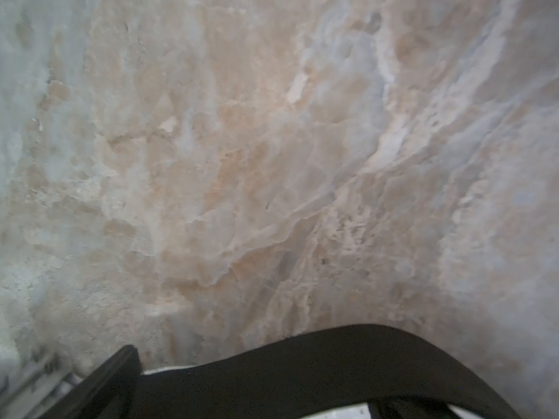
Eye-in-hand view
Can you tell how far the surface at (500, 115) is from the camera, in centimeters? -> 8.9 cm
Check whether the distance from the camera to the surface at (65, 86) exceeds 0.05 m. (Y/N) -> Y
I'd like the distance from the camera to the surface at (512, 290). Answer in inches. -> 3.7 in
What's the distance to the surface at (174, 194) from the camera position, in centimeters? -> 9.9 cm
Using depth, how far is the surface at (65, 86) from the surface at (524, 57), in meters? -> 0.175 m
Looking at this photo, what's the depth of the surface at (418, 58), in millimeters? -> 89 mm
